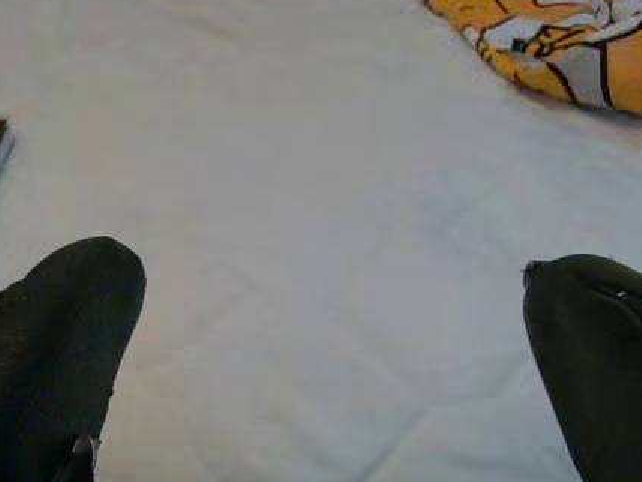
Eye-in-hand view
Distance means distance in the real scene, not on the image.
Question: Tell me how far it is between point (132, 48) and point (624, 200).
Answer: 20.2 inches.

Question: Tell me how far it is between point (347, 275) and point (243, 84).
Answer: 11.3 inches.

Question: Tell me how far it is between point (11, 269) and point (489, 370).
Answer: 11.9 inches.

